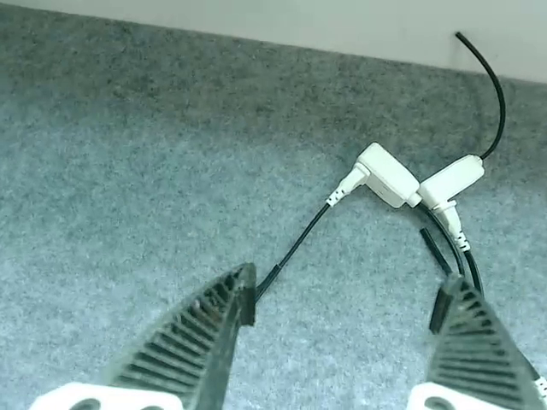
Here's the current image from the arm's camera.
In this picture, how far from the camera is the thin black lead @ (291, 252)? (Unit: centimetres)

about 29.5cm

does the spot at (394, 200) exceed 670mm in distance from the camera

no

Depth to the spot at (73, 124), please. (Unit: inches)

about 13.1in

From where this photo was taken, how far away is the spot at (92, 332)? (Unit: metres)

about 0.283m

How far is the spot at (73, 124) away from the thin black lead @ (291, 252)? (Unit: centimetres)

about 21.8cm

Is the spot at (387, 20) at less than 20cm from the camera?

no

